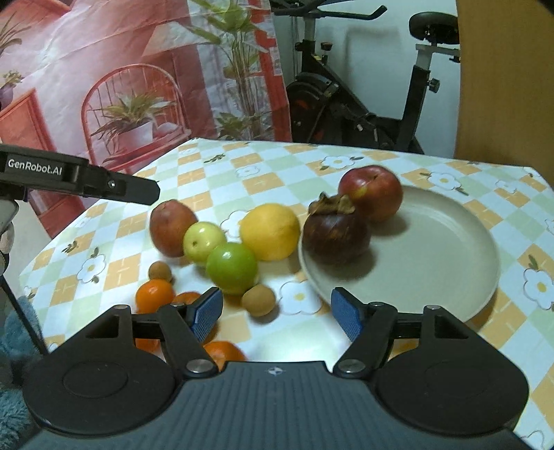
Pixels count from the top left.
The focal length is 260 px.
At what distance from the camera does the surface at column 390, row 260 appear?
22.4 centimeters.
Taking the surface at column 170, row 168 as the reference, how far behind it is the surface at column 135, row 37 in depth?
11.7 centimeters.
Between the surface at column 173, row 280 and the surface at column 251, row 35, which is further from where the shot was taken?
The surface at column 251, row 35.
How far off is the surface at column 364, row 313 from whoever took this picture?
9.4 centimeters.
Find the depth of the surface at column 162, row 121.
87.1 centimeters.
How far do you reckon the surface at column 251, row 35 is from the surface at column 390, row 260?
111.4 centimeters.
